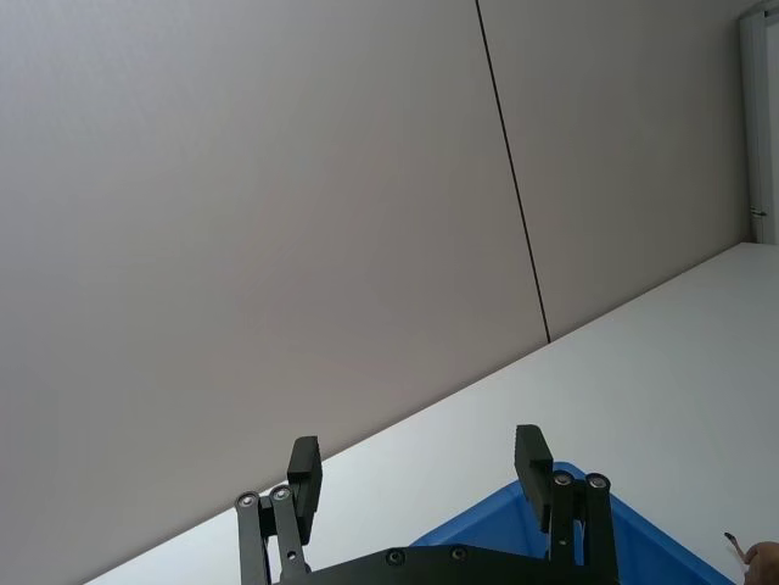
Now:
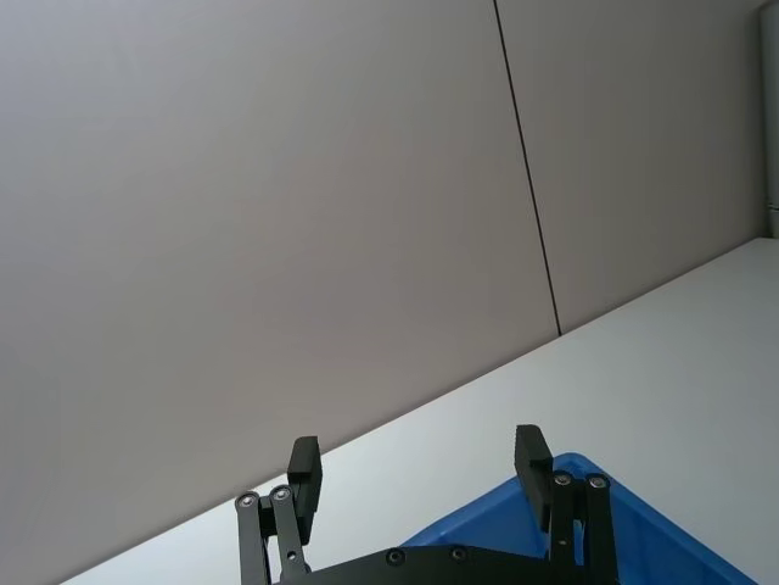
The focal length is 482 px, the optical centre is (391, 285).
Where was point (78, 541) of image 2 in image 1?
[66, 562]
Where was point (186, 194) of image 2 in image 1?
[173, 208]
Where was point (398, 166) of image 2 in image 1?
[386, 176]
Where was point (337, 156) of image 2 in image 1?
[325, 168]
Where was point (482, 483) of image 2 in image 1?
[475, 493]
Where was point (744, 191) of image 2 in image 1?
[729, 196]
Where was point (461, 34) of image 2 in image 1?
[447, 45]
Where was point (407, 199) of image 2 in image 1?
[395, 209]
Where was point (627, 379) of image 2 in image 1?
[617, 385]
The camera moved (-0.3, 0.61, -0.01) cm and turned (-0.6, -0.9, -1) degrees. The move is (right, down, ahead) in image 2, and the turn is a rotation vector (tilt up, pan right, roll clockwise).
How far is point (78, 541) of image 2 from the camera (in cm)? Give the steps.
Same point in image 1: (66, 562)
Lens distortion: small
With the camera's turn undone = (66, 562) rotated by (0.6, 0.9, 1) degrees = (74, 547)
Shift in y = 547 - 541 = 6 px, too small to triangulate
Depth ≈ 48.3 cm
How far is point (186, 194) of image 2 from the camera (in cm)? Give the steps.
Same point in image 1: (173, 208)
Lens distortion: small
With the camera's turn undone = (173, 208) rotated by (0.6, 0.9, 1) degrees = (183, 200)
Shift in y = 200 - 194 = 6 px, too small to triangulate
Depth ≈ 46.9 cm
